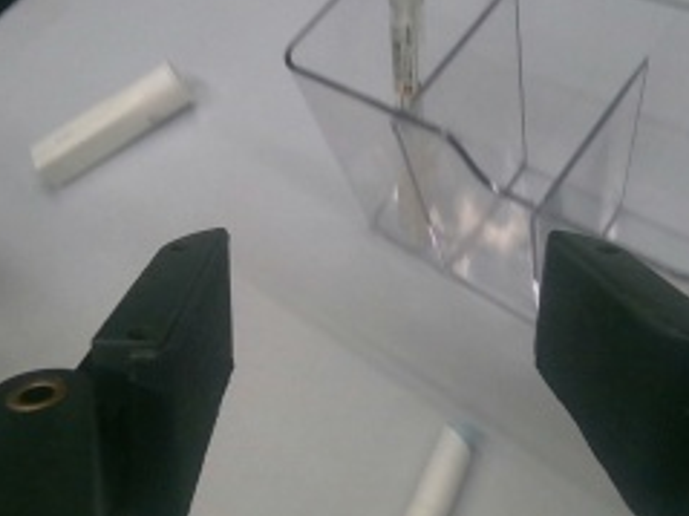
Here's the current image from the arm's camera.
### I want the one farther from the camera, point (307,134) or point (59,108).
Point (59,108) is the more distant one.

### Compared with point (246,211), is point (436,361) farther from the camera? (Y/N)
N

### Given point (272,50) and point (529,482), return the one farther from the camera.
Point (272,50), it's more distant.

